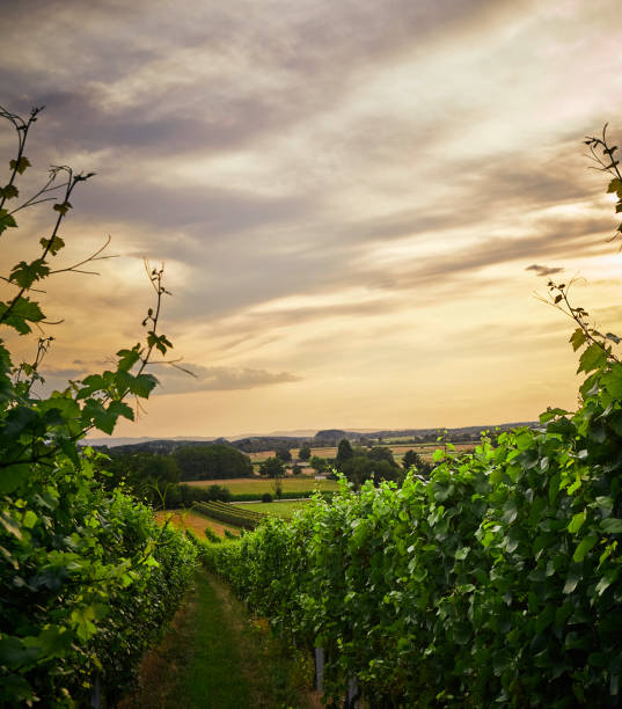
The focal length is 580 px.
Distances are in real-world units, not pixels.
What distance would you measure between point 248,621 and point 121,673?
9944mm

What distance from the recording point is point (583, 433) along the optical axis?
10.0 feet

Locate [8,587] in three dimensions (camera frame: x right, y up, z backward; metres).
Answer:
(-1.46, -1.13, -2.80)

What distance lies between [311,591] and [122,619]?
128 inches

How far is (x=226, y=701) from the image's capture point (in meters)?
9.98

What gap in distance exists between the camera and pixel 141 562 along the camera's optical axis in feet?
10.1

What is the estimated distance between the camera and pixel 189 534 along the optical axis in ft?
155

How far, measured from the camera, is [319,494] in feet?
32.6

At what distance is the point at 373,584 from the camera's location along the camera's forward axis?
647cm

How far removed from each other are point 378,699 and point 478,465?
3572 mm

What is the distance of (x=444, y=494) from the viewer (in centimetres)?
480

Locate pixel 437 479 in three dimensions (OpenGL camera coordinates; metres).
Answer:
(1.10, -1.08, -5.03)

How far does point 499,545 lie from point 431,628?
1.65 m

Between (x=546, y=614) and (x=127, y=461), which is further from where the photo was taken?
(x=127, y=461)

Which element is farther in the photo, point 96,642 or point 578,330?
point 96,642

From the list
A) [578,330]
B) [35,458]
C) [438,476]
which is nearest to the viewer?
[35,458]

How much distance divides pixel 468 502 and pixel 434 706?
1873mm

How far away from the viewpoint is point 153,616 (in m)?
11.6

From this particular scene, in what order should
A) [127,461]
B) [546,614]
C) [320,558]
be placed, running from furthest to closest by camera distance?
[127,461], [320,558], [546,614]

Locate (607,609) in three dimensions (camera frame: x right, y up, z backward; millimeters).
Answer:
(1520, -1309, -2965)

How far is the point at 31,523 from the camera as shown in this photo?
2.86m

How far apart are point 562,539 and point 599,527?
16.7 inches

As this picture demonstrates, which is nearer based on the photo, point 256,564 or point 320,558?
point 320,558
